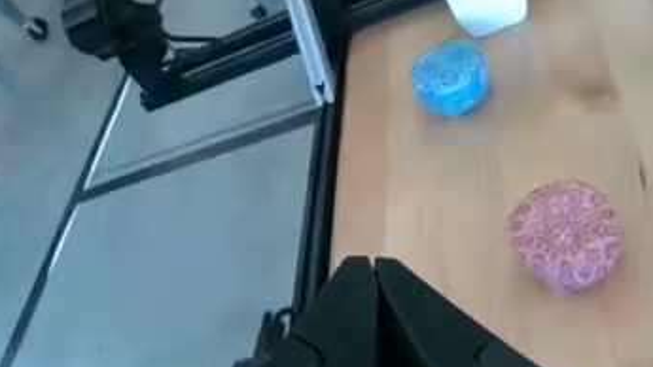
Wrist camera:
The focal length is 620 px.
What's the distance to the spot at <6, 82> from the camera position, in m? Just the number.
3.86
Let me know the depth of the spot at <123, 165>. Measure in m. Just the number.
2.48
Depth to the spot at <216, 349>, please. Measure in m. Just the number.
1.63
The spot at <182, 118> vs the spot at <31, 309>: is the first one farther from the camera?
Yes
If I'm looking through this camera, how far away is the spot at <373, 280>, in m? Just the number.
0.09
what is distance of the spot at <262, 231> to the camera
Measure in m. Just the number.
1.83
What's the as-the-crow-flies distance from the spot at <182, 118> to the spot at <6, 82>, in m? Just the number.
2.02
